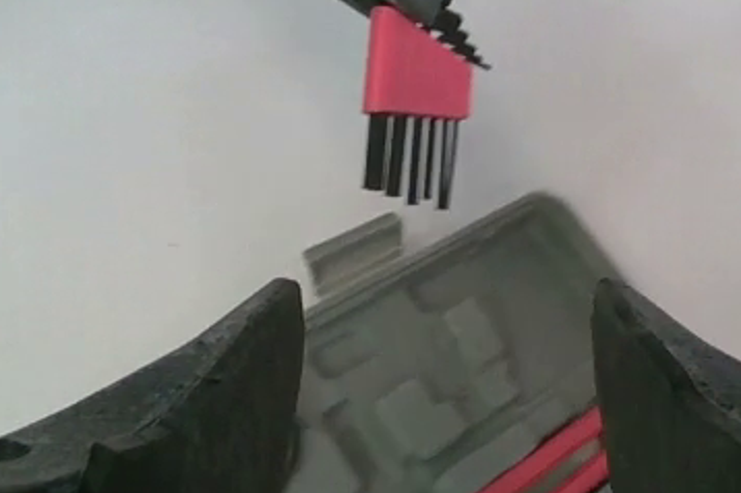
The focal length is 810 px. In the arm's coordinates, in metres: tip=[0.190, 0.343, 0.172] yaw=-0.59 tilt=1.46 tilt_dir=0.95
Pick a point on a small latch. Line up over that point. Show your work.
Small latch: at (359, 251)
Going straight down, the gripper lands at: (319, 488)
Error right in the picture ≈ 0.005 m
Error up in the picture ≈ 0.084 m
Picture right, in the arm's axes = (cos(yaw), sin(yaw)) = (cos(-0.59), sin(-0.59)) = (0.831, -0.556)
Picture up, in the arm's axes = (-sin(yaw), cos(yaw)) = (0.556, 0.831)
Move = error right × picture right + error up × picture up = 0.005 × (0.831, -0.556) + 0.084 × (0.556, 0.831) = (0.051, 0.067) m
New position = tip + move = (0.190, 0.343) + (0.051, 0.067) = (0.241, 0.410) m
Length of the move = √(0.051² + 0.067²) = 0.084 m
Lined up already (within 0.02 m)? 0.084 ≥ 0.02, so no
